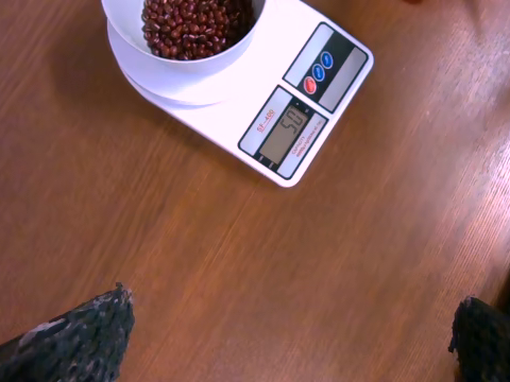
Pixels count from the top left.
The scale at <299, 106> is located 0.242m from the end effector's fingertips.
